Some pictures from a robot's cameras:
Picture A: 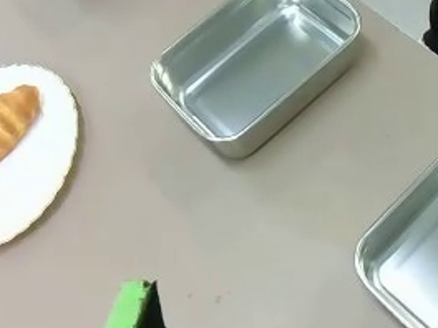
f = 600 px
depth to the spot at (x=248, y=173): 55 centimetres.
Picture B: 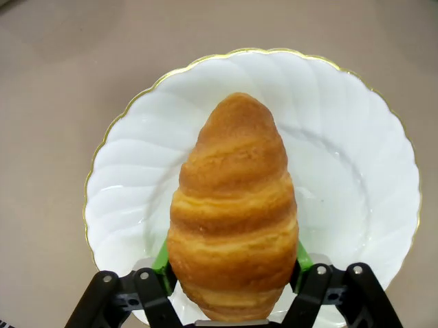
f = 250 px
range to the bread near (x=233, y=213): 10 centimetres.
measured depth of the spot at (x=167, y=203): 14 centimetres.
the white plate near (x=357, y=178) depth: 13 centimetres.
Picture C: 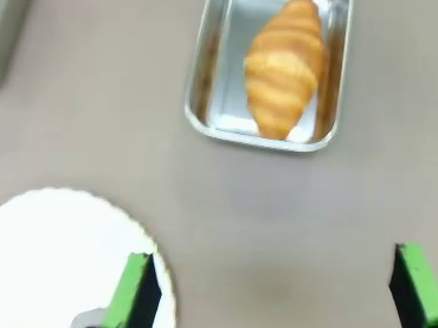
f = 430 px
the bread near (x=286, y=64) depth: 35 centimetres.
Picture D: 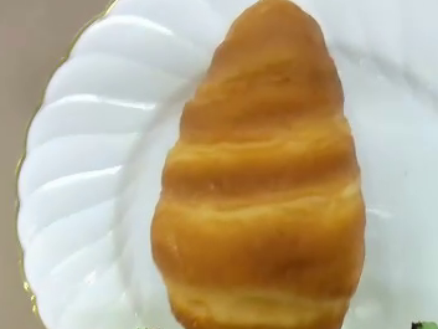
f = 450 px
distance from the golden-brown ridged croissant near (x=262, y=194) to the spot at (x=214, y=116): 3 centimetres.
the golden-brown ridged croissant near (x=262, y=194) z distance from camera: 12 centimetres.
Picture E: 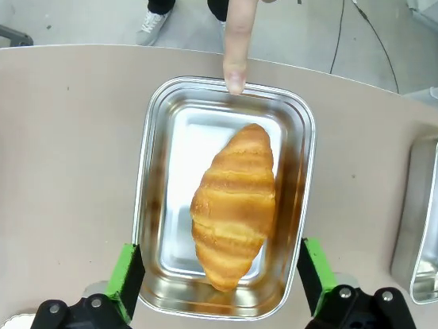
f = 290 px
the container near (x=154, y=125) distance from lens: 21 centimetres.
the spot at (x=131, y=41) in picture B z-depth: 13 centimetres.
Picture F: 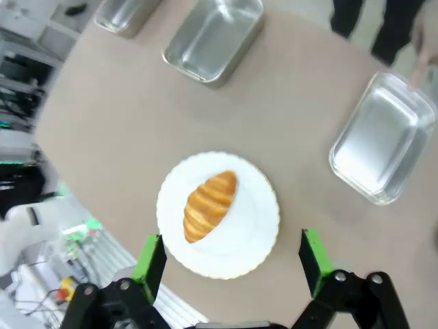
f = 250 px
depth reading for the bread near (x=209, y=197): 40 centimetres.
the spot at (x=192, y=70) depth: 44 centimetres.
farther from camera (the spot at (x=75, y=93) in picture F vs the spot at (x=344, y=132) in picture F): The spot at (x=75, y=93) in picture F.
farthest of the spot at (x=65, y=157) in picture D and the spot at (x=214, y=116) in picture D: The spot at (x=65, y=157) in picture D.
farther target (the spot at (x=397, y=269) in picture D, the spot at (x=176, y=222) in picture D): The spot at (x=397, y=269) in picture D.
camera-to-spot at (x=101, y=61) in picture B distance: 13 centimetres.
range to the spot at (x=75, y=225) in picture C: 38 centimetres.
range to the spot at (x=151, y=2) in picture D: 15 centimetres.
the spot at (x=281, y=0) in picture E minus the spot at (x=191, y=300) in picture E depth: 92 centimetres.
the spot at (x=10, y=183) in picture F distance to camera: 143 centimetres.
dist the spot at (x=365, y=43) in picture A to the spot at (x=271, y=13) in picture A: 11 centimetres.
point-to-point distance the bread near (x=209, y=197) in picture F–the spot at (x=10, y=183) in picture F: 191 centimetres.
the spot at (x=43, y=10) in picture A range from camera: 72 centimetres.
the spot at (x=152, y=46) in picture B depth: 13 centimetres.
